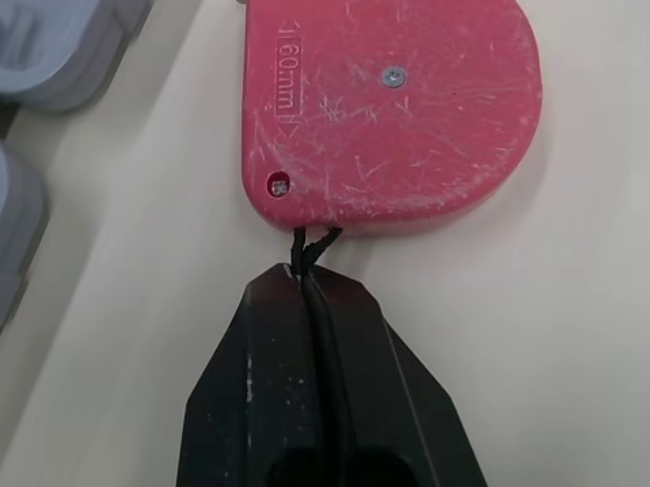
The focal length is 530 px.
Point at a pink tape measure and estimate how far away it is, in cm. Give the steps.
Pixel: (394, 87)
Opposite edges: (244, 101), (540, 83)
Size in the image = sqrt((540 - 244)^2 + (101 - 83)^2) = 297 px
Actual size ≈ 5.4 cm
Distance from the camera = focal length * actual size / size in the image = 530 * 5.4 / 297 = 9.6 cm
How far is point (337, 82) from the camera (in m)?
0.10
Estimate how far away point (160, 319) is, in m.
0.11
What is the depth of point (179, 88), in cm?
11.9
